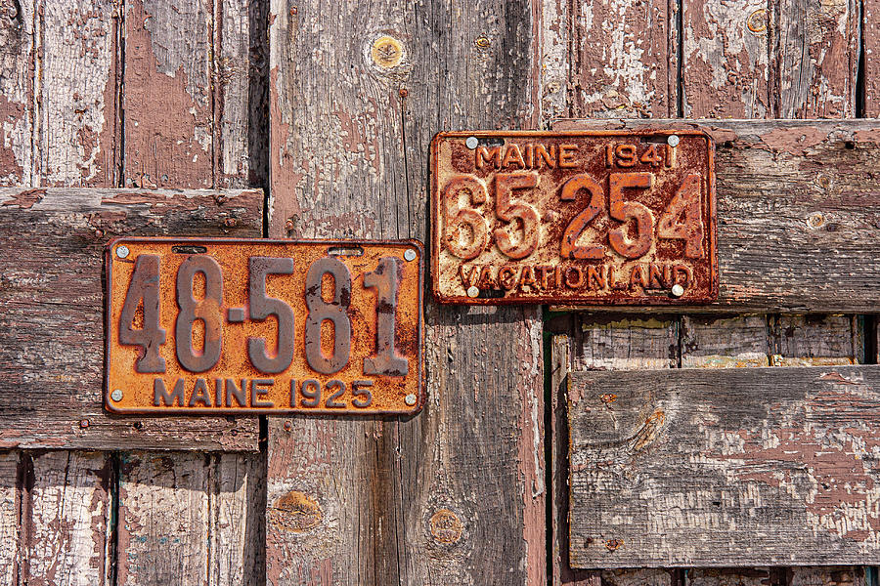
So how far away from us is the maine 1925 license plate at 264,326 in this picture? From the lens, the maine 1925 license plate at 264,326 is about 62.2cm away.
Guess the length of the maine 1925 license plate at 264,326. The actual length of the maine 1925 license plate at 264,326 is close to 28.6cm.
